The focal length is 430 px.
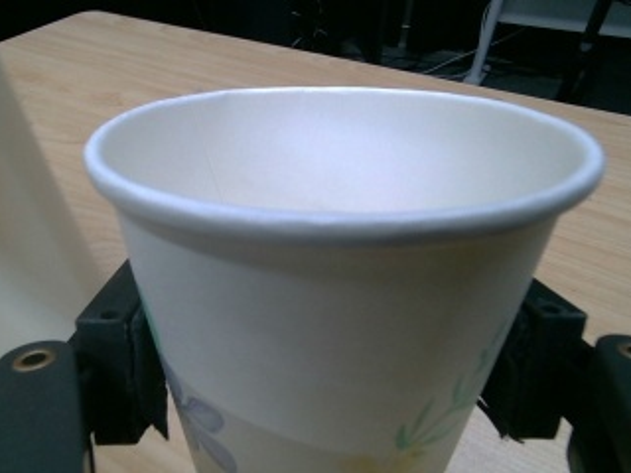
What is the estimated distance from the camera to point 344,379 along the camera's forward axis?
53mm

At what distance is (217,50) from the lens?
1.516ft

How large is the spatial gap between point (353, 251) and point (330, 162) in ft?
0.193

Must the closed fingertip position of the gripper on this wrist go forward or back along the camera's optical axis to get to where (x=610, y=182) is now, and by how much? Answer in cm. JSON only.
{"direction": "forward", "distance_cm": 19.5}

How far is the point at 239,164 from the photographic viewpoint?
9.3 centimetres

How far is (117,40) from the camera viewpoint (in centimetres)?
48.2

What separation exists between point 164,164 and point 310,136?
33 mm

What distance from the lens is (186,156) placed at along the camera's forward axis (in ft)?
0.277

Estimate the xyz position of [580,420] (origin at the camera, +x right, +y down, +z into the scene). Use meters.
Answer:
(0.041, 0.029, 0.071)

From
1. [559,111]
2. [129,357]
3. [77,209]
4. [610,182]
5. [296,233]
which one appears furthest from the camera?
[559,111]

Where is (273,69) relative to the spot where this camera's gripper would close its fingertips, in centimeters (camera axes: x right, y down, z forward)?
(-4.1, -17.3, 31.2)

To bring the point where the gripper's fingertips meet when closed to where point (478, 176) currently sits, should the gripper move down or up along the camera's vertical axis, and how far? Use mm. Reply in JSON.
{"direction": "up", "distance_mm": 18}

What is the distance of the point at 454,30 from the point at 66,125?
71.56 inches

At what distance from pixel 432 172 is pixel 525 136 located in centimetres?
1.9

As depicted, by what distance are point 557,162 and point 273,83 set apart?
0.370 metres

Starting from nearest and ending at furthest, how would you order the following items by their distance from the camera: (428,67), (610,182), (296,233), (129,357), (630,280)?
1. (296,233)
2. (129,357)
3. (630,280)
4. (610,182)
5. (428,67)

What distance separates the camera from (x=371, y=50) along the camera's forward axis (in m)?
1.584

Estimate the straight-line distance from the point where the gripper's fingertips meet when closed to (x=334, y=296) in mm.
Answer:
67

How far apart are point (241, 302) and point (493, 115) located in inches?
2.39

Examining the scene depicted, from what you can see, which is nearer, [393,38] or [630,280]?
[630,280]

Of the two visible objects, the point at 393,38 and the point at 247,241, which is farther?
the point at 393,38

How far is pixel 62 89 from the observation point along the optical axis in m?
0.392

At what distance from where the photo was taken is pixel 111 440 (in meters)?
0.070

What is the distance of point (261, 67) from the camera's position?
0.430 m

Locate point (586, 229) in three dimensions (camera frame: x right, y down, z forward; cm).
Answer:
(16.2, -0.4, 27.3)

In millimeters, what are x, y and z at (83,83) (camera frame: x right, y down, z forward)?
(-229, -151, 401)

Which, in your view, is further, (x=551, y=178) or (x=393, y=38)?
(x=393, y=38)
